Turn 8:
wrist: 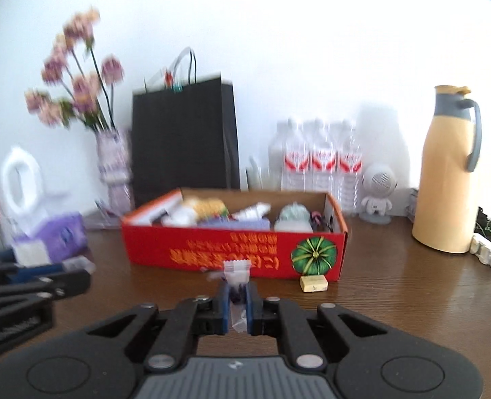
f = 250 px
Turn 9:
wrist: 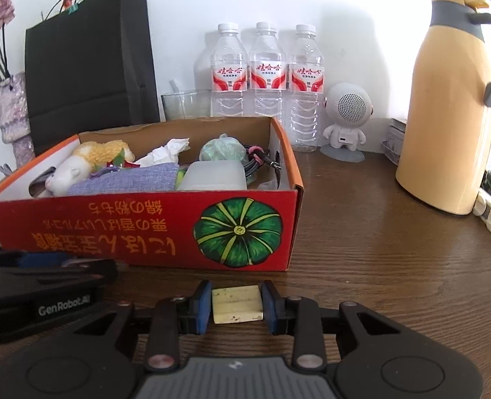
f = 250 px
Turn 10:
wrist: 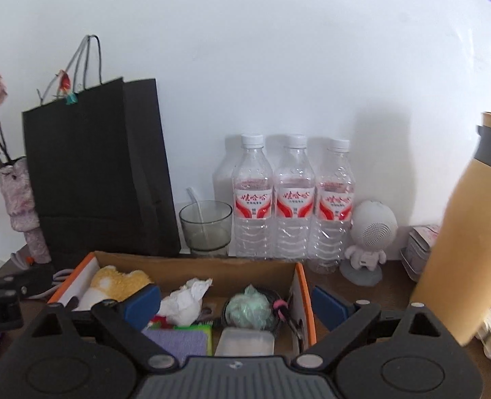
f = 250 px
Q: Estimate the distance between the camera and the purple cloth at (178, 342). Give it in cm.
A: 24.1cm.
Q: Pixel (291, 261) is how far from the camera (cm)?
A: 33.3cm.
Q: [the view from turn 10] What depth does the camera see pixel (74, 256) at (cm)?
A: 37.8cm.
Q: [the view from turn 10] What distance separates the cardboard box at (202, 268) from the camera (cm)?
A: 34.2cm.
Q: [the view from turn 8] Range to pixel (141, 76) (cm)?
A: 64.9cm.
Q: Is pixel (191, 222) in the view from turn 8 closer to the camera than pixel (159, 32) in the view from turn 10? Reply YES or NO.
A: NO.
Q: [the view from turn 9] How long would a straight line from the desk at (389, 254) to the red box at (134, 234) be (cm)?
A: 21.6cm.
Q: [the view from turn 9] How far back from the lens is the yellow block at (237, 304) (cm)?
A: 12.4cm.
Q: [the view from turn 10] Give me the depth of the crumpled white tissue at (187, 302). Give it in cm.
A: 30.9cm.
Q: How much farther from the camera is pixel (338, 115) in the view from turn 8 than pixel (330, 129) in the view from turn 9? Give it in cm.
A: 15.2cm.
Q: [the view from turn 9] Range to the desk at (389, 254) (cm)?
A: 20.0cm.
